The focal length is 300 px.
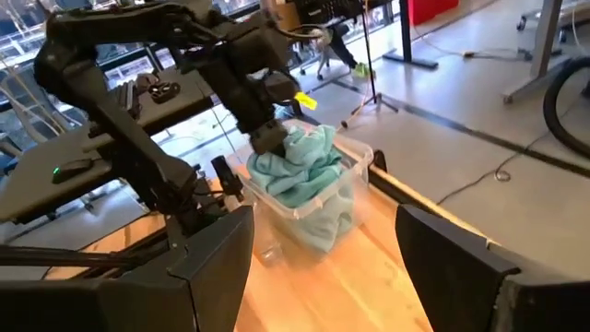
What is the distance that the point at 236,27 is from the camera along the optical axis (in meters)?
0.39

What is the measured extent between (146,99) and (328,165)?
896 millimetres

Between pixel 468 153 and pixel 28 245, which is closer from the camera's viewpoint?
pixel 468 153

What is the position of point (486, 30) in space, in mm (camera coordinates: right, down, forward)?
(2039, -1483, 3253)

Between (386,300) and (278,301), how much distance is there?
171 mm

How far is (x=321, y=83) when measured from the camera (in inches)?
133.26

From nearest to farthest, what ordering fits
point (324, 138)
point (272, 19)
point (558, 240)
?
point (272, 19) < point (324, 138) < point (558, 240)

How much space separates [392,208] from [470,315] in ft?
1.74

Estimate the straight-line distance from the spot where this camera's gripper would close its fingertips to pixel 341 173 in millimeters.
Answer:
404

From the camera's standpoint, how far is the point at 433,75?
2.83 meters

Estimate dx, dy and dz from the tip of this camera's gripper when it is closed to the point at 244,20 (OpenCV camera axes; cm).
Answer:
(-8.2, -20.4, 27.1)

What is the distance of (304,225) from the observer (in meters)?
0.47

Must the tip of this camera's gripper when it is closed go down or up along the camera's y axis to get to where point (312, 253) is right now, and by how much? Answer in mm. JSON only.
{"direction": "down", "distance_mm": 141}

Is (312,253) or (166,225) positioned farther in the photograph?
(166,225)

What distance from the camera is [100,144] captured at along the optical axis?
2.978 ft

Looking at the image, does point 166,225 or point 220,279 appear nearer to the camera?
point 220,279

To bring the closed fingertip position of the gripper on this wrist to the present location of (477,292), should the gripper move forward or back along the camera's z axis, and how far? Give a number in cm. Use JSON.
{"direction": "back", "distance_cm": 4.5}

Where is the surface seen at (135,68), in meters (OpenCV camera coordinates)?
(-1.624, -0.959, 2.926)

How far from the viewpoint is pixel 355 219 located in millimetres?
542

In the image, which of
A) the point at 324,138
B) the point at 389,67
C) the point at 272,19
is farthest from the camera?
the point at 389,67

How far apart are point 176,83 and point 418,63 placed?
2.71 metres

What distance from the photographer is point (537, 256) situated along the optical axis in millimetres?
1260

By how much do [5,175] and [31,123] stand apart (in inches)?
18.26

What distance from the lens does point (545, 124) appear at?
1877 millimetres

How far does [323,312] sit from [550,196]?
1.58 m

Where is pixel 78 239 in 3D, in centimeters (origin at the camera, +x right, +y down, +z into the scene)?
(-170.9, 56.5, 227.9)

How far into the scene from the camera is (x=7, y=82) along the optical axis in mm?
2311
